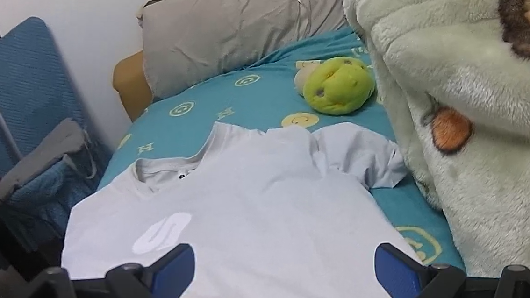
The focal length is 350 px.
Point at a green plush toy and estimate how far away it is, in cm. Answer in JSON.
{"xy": [338, 85], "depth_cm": 63.0}
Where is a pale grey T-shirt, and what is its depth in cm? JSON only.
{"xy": [261, 223], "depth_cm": 41.0}
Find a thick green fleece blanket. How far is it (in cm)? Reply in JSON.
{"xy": [513, 120], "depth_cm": 18.7}
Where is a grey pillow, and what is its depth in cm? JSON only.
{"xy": [242, 17], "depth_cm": 103.0}
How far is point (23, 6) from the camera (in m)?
1.004
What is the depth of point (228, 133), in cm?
60.3
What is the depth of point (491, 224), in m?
0.225
